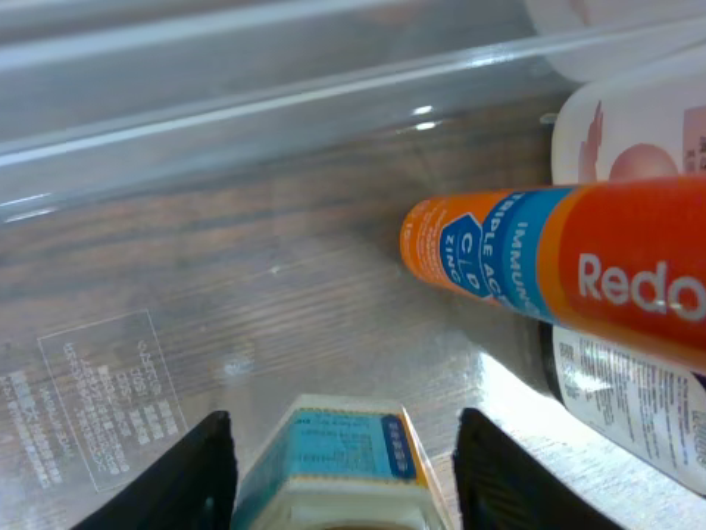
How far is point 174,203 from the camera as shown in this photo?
0.449ft

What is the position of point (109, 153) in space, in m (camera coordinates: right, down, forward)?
(-0.067, -0.031, 0.131)

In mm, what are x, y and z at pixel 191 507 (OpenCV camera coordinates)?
(-24, 36, 70)

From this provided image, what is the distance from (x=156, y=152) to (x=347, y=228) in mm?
60

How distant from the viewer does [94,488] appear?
140 millimetres

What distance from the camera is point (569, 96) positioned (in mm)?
163

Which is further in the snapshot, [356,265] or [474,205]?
[356,265]

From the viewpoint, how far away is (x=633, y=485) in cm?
19.2

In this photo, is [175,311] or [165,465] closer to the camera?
[165,465]

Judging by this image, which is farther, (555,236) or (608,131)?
(608,131)

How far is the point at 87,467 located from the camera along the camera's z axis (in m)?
0.139

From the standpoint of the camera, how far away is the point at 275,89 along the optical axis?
14.0 centimetres

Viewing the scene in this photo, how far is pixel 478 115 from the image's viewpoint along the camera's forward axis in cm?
15.7

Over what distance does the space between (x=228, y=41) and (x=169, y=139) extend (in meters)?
0.032

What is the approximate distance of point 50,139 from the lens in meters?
0.127

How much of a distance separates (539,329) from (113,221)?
144 mm

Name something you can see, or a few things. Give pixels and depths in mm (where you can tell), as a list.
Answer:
- small blue-and-white box (341, 440)
- orange tube (643, 280)
- white bottle (687, 125): 117 mm
